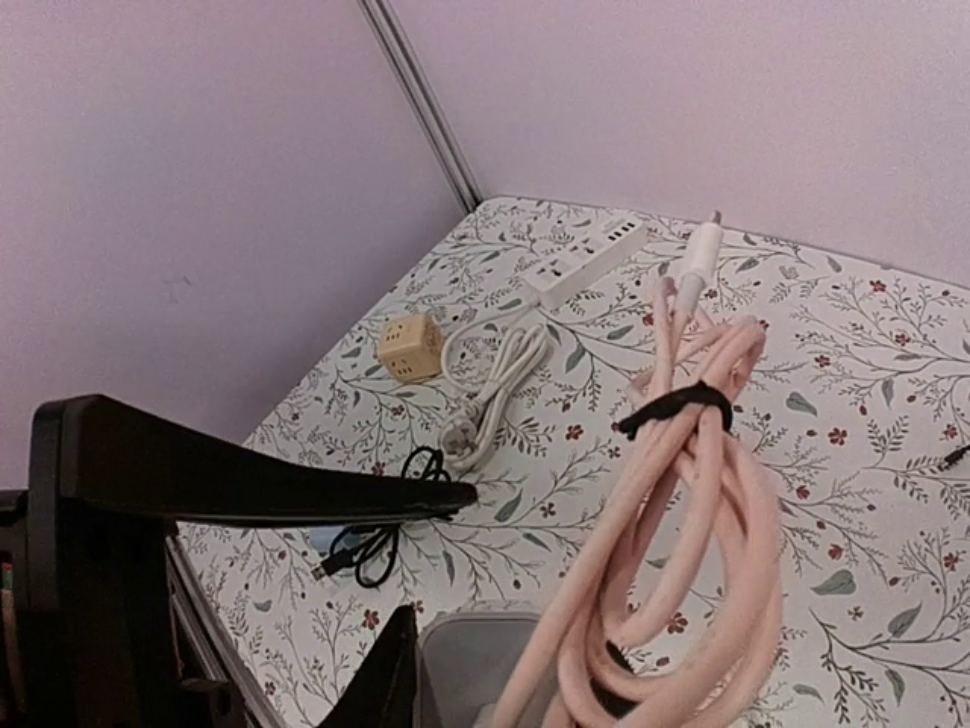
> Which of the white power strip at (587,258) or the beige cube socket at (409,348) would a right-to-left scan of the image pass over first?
the white power strip
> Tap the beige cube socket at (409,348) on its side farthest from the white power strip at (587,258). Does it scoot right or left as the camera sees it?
right
